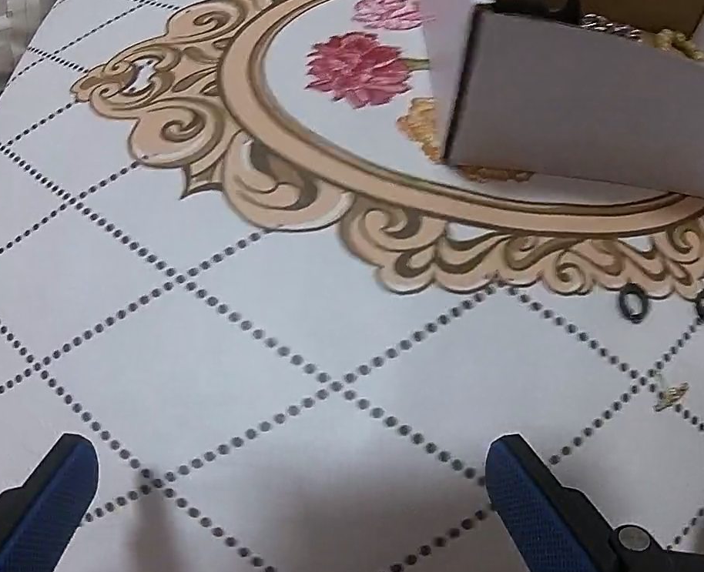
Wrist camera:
Query: What is the distance between point column 18, row 90 and point column 512, row 386, measured point to point (centimeters)? Roughly is fine. Reply in plain English.
Result: Point column 18, row 90 and point column 512, row 386 are 27 centimeters apart.
Query: Tell me how far into the scene point column 512, row 386 sits, measured from the camera. Answer in centimeters. Roughly is fine. Reply in plain English.
Result: Point column 512, row 386 is at a depth of 14 centimeters.
Query: whats closer to the camera point column 276, row 406 or point column 594, row 14
Reply in plain English.
Result: Comparing how far point column 276, row 406 and point column 594, row 14 are from the camera, the nearer is point column 276, row 406.
Query: How far from the camera would you say point column 362, row 209 is (centimeters)? Roughly is fine. Reply in plain English.
Result: From the viewpoint of this photo, point column 362, row 209 is 16 centimeters away.
Query: How far into the scene is point column 18, row 90, counting from the camera (centimeters)? Roughly is fine. Reply in plain English.
Result: Looking through the camera, point column 18, row 90 is about 19 centimeters away.
Query: Need depth of point column 293, row 486 from the camera. Answer in centimeters. Roughly is fine. Reply in plain English.
Result: The depth of point column 293, row 486 is 13 centimeters.
